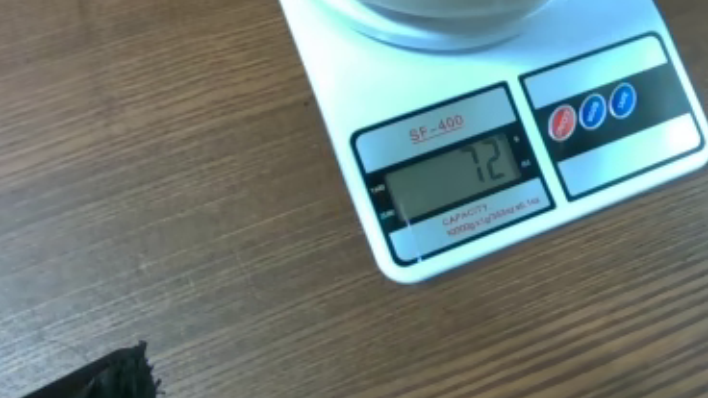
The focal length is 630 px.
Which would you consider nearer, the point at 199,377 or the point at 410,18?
the point at 410,18

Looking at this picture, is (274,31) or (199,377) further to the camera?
(274,31)

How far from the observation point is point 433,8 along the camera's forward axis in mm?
200

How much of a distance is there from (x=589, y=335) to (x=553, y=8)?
5.39 inches

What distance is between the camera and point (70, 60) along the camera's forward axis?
0.281m

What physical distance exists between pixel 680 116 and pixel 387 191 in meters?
0.128

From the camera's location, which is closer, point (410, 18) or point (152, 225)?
point (410, 18)

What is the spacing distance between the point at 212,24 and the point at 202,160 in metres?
0.062

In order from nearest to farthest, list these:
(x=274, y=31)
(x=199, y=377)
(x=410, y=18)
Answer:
1. (x=410, y=18)
2. (x=199, y=377)
3. (x=274, y=31)

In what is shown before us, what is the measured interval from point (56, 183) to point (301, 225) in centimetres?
9.7

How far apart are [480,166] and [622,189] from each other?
0.197 ft

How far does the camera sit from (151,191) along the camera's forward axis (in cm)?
26.6

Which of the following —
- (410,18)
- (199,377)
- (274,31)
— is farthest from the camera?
(274,31)

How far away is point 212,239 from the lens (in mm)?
260

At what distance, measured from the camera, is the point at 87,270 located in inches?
10.23

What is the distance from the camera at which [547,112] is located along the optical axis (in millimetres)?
245

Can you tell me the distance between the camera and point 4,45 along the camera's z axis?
283mm

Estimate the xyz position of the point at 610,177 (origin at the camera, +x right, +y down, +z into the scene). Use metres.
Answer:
(0.105, -0.008, 0.242)

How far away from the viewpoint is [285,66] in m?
0.276

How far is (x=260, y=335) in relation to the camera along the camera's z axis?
25.1 cm

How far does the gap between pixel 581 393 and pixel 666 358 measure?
39 mm

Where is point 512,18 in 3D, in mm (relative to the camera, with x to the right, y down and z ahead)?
(61, -70, 231)

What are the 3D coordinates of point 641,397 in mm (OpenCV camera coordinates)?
(115, 80, 238)
